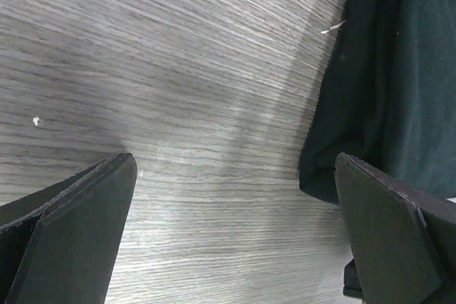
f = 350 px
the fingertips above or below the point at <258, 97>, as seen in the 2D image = below
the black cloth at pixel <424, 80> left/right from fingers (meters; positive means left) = -0.095
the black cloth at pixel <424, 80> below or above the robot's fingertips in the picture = above
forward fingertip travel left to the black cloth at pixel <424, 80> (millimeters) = 44
